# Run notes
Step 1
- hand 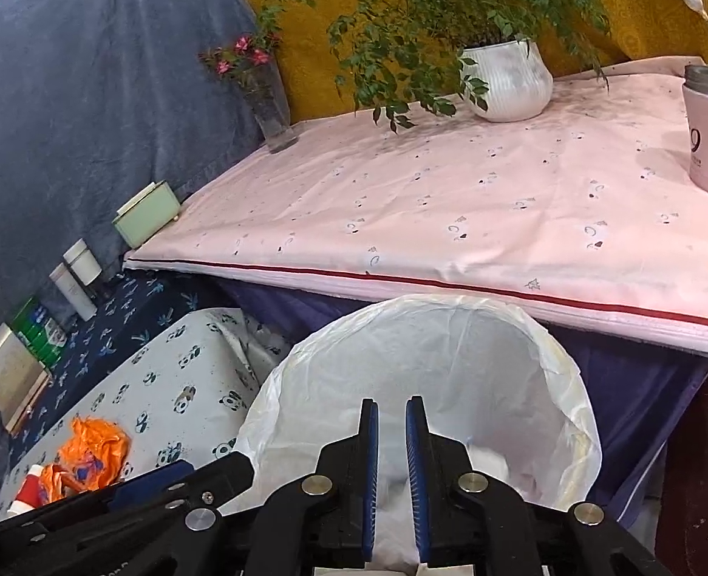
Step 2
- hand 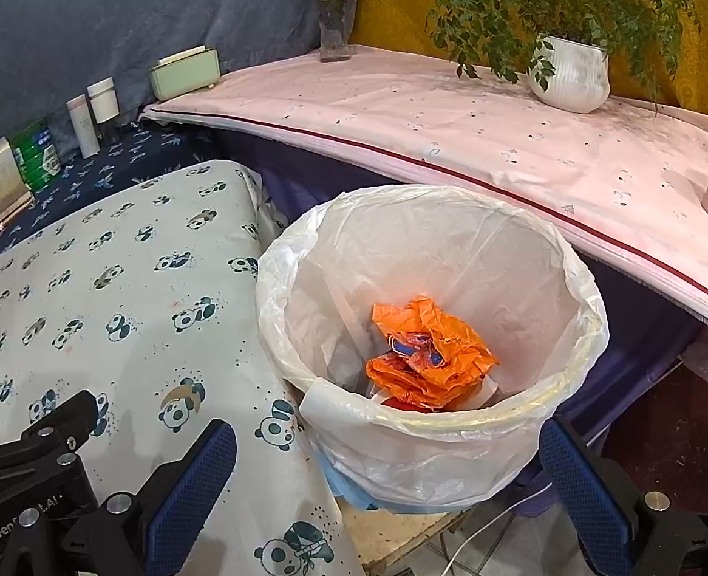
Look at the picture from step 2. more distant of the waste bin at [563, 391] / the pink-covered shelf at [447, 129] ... the pink-covered shelf
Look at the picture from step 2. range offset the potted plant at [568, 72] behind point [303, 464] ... 0.31 m
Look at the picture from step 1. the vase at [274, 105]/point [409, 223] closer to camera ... point [409, 223]
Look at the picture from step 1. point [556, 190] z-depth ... 0.33 m
